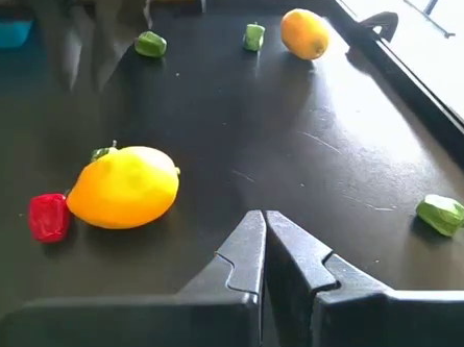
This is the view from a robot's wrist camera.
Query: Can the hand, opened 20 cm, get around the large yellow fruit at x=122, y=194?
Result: yes
